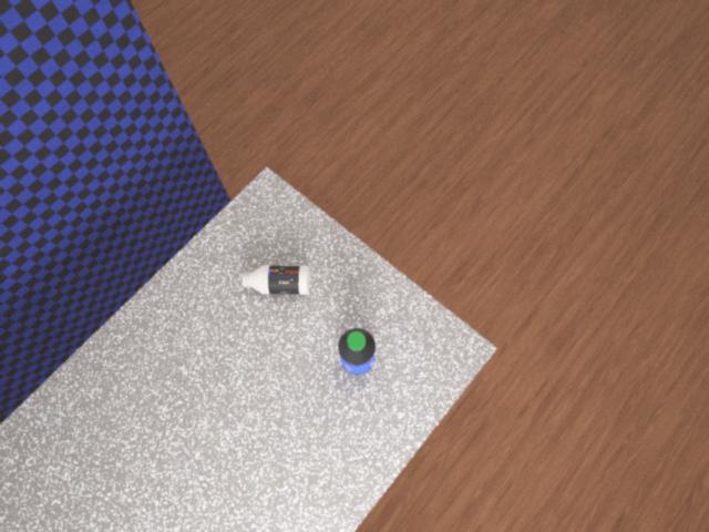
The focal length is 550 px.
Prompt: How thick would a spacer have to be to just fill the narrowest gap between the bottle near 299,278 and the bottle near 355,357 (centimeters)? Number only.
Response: 12.1

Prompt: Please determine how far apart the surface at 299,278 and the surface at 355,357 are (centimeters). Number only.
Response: 20.6

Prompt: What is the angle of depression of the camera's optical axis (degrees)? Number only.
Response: 70

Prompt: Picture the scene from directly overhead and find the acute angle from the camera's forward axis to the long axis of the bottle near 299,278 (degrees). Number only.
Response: 86

